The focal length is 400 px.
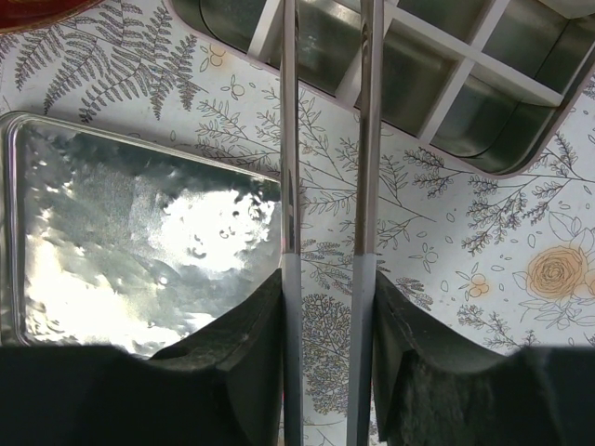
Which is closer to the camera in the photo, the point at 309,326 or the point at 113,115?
the point at 113,115

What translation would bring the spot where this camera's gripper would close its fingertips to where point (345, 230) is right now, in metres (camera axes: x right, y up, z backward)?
(0.019, 0.015, -0.108)

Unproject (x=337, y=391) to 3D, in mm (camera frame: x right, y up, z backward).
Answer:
(31, -129, -303)

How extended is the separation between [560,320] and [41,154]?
1.169 feet

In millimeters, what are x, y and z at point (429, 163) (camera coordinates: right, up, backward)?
(80, 36, -237)

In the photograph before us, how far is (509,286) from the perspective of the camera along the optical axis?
0.851 ft

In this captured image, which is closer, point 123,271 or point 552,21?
point 552,21

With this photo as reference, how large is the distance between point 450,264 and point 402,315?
0.180 metres

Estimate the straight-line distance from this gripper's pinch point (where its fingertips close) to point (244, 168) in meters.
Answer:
0.121

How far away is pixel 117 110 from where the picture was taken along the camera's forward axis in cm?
24.5

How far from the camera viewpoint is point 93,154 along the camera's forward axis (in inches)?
9.97

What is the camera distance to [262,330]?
3.49 inches

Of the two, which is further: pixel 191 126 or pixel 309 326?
pixel 309 326

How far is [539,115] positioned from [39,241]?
308 mm

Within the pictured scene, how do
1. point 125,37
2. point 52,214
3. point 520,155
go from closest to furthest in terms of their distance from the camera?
point 520,155 < point 125,37 < point 52,214

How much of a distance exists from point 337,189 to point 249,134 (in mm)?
62

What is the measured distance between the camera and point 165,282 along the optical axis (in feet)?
0.916

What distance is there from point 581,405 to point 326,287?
0.805 feet

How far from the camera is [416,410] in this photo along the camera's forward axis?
6.0 centimetres

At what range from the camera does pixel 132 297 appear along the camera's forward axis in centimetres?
28.6

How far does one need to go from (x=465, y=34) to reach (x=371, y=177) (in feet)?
0.467

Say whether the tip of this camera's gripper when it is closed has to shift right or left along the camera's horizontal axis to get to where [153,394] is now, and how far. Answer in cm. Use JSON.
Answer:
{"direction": "left", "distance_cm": 2.7}

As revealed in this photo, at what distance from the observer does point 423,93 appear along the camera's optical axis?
0.221 m

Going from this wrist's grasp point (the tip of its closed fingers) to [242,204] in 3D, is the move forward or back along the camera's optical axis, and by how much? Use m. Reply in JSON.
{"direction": "forward", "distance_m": 0.106}

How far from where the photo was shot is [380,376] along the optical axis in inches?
3.87

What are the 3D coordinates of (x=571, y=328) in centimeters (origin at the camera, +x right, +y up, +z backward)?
(19.3, -7.5, -26.6)

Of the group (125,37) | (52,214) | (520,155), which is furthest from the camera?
(52,214)
